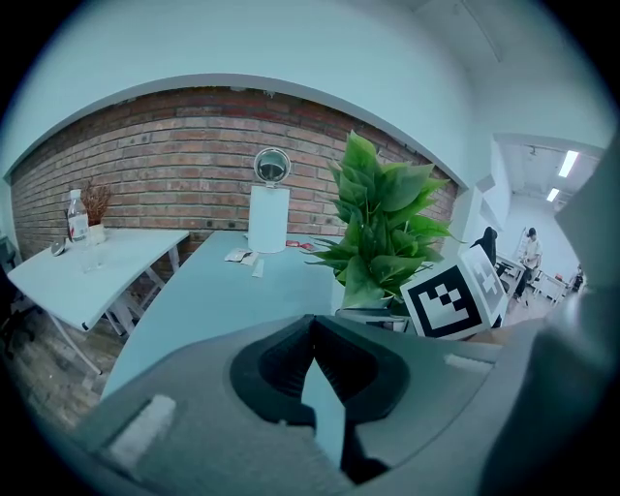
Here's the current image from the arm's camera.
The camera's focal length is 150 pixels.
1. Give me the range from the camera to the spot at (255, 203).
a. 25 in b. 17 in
b.
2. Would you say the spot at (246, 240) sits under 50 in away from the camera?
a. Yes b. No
a.
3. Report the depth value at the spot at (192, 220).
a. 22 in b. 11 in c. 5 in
a.
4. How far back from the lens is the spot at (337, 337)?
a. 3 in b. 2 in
a.
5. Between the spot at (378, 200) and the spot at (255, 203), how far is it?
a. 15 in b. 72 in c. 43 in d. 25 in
a.
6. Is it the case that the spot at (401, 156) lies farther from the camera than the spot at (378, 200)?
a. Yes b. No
a.
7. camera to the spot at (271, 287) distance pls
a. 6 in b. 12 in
b.
